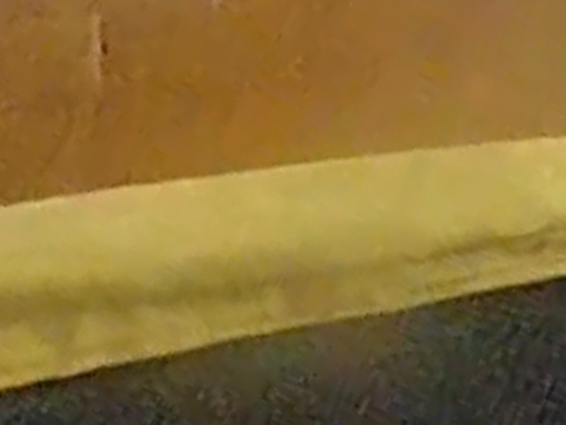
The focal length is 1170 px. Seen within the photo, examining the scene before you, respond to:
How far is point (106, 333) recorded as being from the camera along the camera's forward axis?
1.559 ft

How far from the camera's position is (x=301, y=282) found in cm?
53.1

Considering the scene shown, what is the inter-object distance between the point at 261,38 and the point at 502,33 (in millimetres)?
299

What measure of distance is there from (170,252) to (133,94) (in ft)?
2.415

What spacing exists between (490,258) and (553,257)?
0.040 meters

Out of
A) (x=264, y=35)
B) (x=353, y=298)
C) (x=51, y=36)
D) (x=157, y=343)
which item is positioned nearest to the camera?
(x=157, y=343)

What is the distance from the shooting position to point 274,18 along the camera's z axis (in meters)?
1.274

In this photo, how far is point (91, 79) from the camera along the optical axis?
3.855 ft

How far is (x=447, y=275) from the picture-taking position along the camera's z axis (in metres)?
0.567

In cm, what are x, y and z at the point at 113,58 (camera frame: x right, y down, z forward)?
(-17.0, -15.5, 117.5)

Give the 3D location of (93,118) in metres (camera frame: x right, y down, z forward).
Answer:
(-0.192, -0.095, 1.183)

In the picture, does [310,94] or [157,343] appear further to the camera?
[310,94]

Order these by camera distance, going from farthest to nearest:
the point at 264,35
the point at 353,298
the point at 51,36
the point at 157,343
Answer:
the point at 264,35
the point at 51,36
the point at 353,298
the point at 157,343

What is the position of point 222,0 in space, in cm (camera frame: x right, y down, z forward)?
(-6.4, -22.5, 123.7)

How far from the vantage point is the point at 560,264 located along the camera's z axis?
1.987 ft

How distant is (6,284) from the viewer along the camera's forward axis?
0.454m

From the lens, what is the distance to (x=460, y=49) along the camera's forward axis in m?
1.365

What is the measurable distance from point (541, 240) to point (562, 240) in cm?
1.3

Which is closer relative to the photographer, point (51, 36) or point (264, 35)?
point (51, 36)

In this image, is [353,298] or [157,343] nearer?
[157,343]

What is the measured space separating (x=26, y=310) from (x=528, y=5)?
1.034m

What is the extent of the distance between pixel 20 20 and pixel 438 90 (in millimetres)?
501

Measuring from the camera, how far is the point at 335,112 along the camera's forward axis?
133.3 cm
